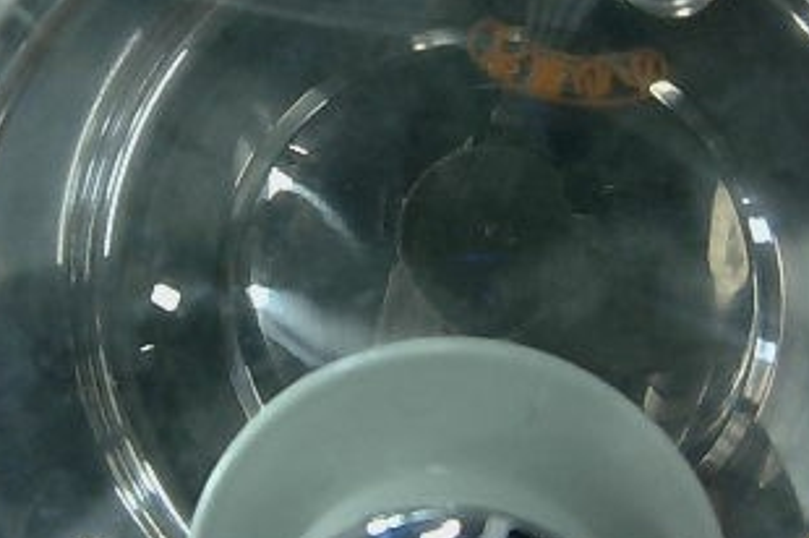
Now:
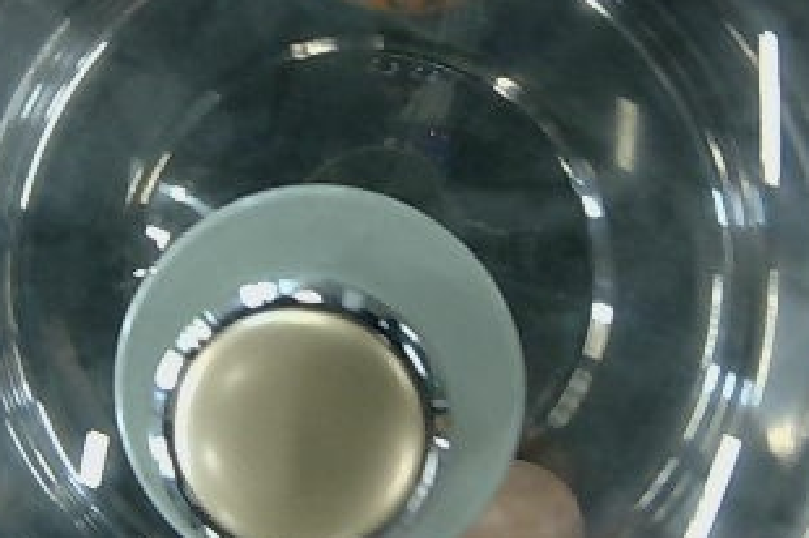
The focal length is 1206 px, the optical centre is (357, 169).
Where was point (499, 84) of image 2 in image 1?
[652, 85]
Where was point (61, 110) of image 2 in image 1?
[155, 122]
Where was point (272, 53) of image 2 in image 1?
[391, 50]
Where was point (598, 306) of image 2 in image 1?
[763, 337]
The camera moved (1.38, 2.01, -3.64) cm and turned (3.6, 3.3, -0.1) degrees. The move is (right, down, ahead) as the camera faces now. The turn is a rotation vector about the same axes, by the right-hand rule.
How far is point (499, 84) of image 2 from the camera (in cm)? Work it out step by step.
Match in image 1: (652, 85)
Lens distortion: small
With the camera's turn undone = (652, 85) rotated by (-3.6, -3.3, 0.1) degrees = (579, 162)
Parallax in x = 579 - 499 = 80 px
Pixels from centre = 579 - 357 = 222 px
Depth = (focal length * move right - pixels from centre * move ahead) / parallax = (1206 * 1.38 - 222 * (-3.64)) / 80 = (1664.28 - (-808.08)) / 80 = 2472.36 / 80 = 30.9 cm
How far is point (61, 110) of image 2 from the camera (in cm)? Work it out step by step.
Match in image 1: (155, 122)
Lens distortion: small
With the camera's turn undone = (155, 122) rotated by (-3.6, -3.3, 0.1) degrees = (83, 197)
Parallax in y = 197 - 110 = 87 px
Pixels from centre = 197 - 169 = 28 px
Depth = (focal length * move down - pixels from centre * move ahead) / parallax = (1206 * 2.01 - 28 * (-3.64)) / 87 = (2424.06 - (-101.92)) / 87 = 2525.98 / 87 = 29.0 cm
